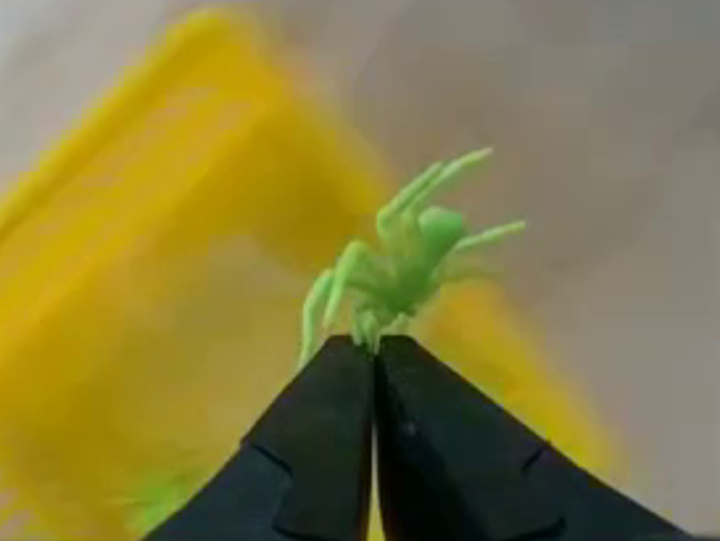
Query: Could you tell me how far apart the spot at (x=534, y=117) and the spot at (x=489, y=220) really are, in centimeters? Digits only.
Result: 2.6
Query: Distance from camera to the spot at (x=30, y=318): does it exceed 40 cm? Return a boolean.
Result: False
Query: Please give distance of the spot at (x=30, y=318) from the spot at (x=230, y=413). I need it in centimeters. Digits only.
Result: 5.7
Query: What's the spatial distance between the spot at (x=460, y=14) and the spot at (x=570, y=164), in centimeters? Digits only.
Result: 4.3
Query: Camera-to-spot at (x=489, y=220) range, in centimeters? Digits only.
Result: 20.3
